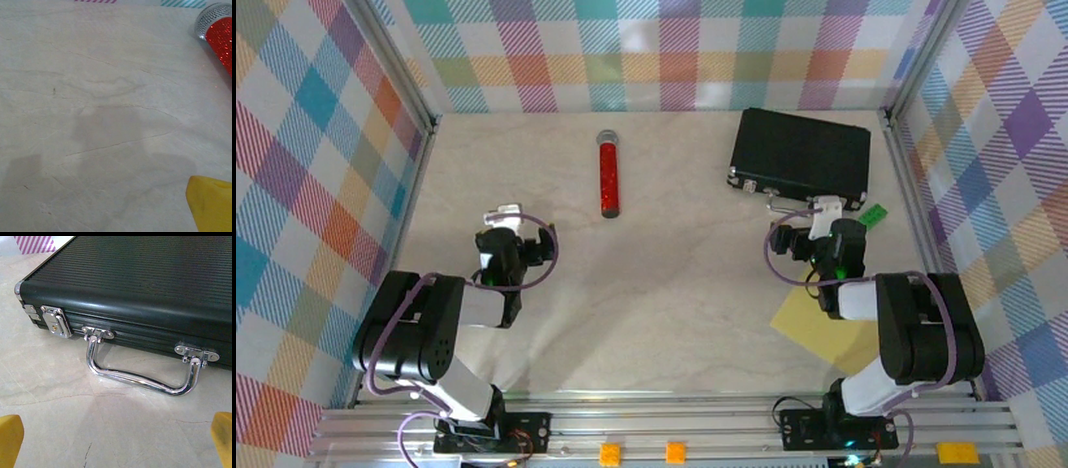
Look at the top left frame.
What lateral offset do the fingertips have to make up to be aligned with the cylinder seen at <231, 49>? (Unit: cm)
Answer: right by 16.8 cm
what's the forward distance to the cylinder seen at <231, 49> from the fingertips along the tool axis
(Unit: cm)
Answer: 16.6 cm
